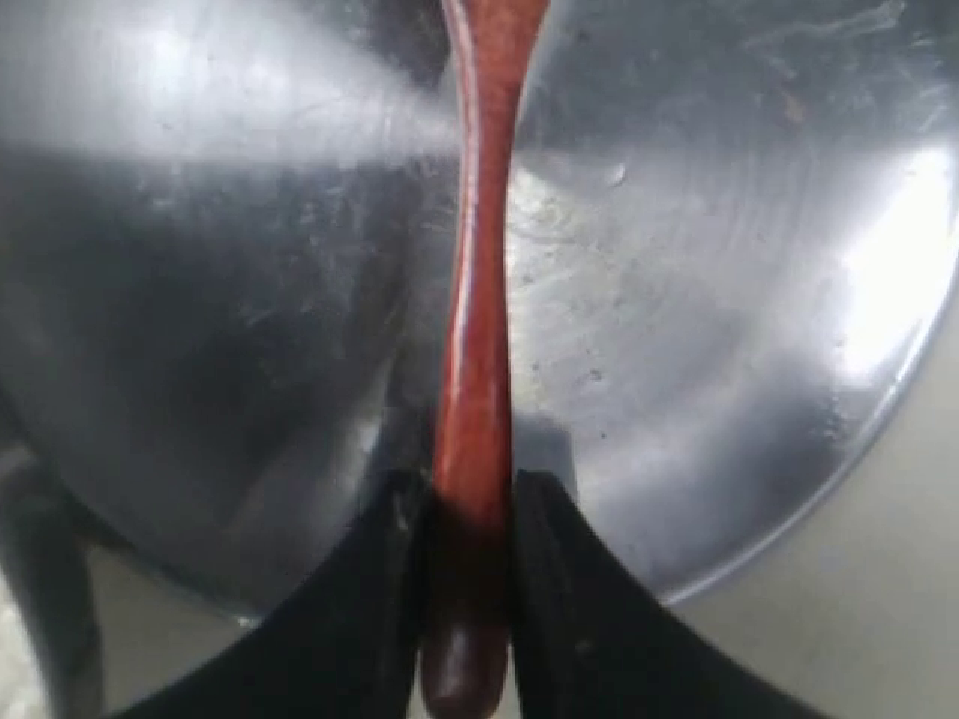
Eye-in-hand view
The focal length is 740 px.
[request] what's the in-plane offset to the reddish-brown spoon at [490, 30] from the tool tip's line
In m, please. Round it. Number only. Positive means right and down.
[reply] (0.00, -0.07)
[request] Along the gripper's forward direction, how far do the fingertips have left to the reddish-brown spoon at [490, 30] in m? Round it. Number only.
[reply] 0.02
